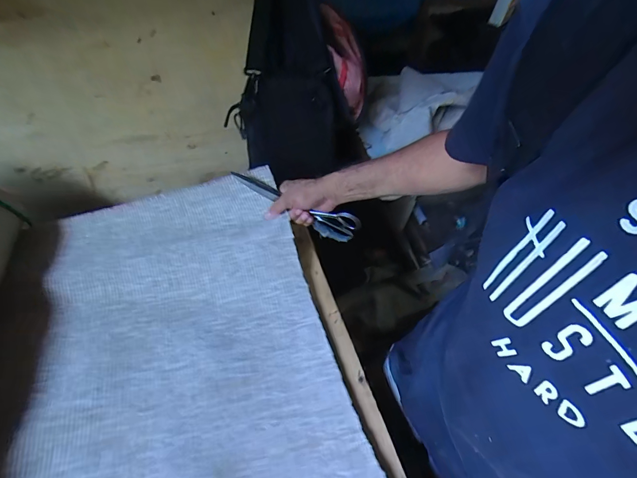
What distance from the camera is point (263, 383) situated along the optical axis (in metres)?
0.485

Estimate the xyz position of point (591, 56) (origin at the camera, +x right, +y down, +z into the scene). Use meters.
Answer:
(0.148, -0.099, 0.178)

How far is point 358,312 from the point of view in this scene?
124.2 cm

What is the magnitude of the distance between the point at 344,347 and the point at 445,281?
106.7 cm

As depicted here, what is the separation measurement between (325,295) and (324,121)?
15.87 inches

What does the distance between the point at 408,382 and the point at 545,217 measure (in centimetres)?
34.6

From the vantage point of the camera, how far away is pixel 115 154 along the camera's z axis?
0.657 m

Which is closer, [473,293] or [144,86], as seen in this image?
[473,293]

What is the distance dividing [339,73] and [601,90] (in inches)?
22.84

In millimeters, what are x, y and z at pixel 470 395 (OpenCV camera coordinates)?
(142, 146, 308)

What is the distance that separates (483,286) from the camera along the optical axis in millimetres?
268

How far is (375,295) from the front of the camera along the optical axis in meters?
1.278

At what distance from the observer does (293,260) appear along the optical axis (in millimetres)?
584

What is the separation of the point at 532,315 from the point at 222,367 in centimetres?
41.9

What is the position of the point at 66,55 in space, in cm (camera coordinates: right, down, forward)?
(-38.0, -27.6, 49.6)

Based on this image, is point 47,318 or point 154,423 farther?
point 47,318

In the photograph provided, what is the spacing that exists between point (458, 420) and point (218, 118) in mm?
649

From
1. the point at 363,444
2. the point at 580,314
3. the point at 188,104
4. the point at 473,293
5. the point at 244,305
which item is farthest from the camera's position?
the point at 188,104

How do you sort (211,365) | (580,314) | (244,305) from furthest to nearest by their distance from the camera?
(244,305) → (211,365) → (580,314)

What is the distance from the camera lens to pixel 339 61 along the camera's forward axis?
2.198 ft

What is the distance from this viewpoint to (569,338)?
0.213m

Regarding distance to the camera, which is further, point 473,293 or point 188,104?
point 188,104

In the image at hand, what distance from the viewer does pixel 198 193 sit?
0.590 m
